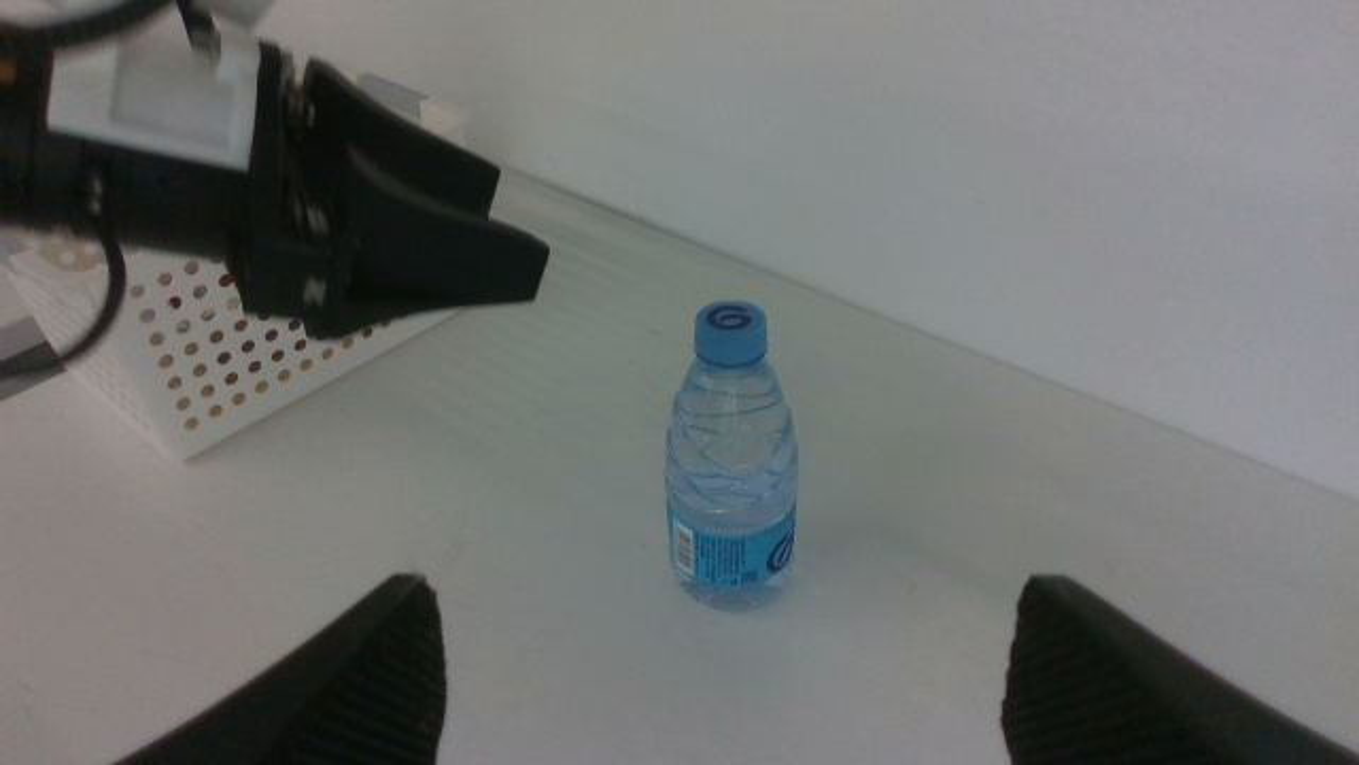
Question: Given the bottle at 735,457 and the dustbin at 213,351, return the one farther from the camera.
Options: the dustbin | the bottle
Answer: the dustbin

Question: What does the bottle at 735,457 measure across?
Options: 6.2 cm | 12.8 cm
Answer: 6.2 cm

